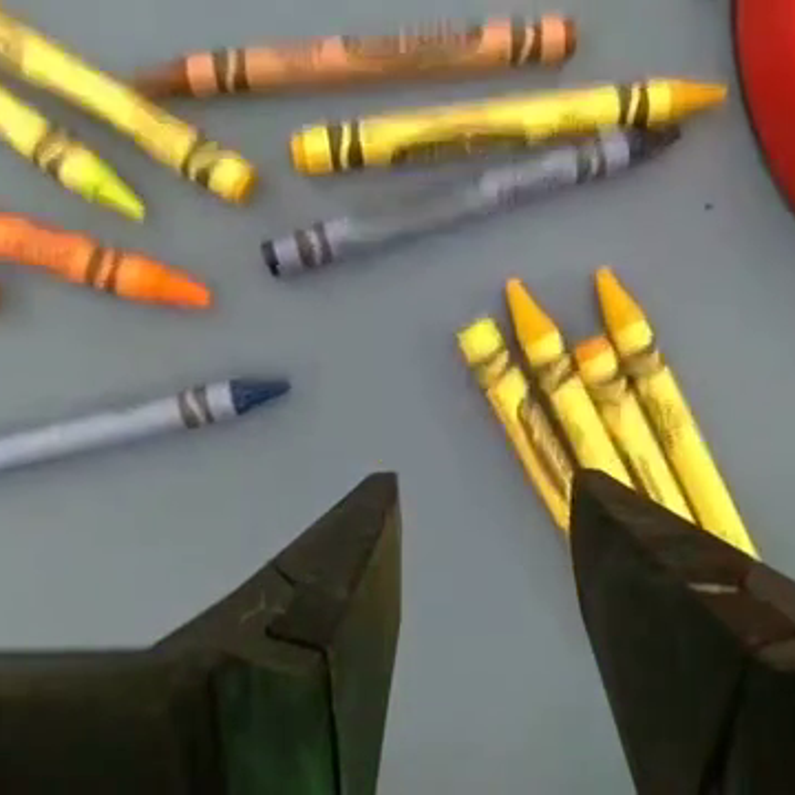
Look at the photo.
In a top-to-bottom list of what's in the photo, would the grey crayon seen at (x=577, y=164) be placed ahead of the yellow crayon seen at (x=626, y=321)?
Yes.
In an upside-down mirrored copy of this picture, flipped only top to bottom, which half holds the grey crayon seen at (x=577, y=164): right or left?
Right.
